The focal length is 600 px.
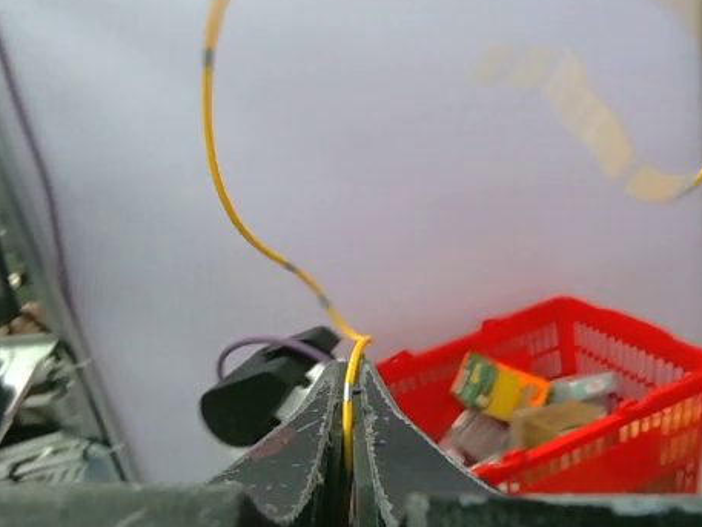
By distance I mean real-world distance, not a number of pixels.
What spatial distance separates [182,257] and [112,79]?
0.244m

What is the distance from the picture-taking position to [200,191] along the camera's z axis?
2.715ft

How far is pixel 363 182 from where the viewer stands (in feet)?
2.830

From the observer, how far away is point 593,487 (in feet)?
2.193

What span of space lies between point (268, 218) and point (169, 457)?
0.400 metres

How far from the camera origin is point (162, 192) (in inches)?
32.26

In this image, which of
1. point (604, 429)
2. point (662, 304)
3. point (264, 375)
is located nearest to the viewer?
point (264, 375)

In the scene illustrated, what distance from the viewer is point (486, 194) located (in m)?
0.900

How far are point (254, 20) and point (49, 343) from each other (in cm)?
51.3

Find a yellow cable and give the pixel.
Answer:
[209,117]

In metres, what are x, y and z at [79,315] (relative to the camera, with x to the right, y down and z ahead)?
(-0.377, 0.073, 0.840)

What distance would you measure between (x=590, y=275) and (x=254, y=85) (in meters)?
0.598

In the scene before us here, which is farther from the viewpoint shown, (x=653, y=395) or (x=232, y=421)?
(x=653, y=395)

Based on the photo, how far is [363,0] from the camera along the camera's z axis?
80.3cm

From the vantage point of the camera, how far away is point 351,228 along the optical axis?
87.6cm

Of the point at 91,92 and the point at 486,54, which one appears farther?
the point at 486,54

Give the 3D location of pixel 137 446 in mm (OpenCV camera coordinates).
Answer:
(-323, 277, 903)

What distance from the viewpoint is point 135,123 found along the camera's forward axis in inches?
31.22
